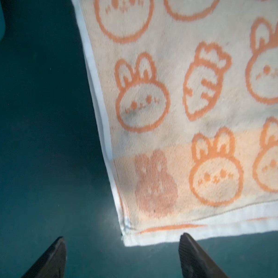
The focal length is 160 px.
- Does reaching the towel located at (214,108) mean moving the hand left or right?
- right
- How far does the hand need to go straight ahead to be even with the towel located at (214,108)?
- 74 mm
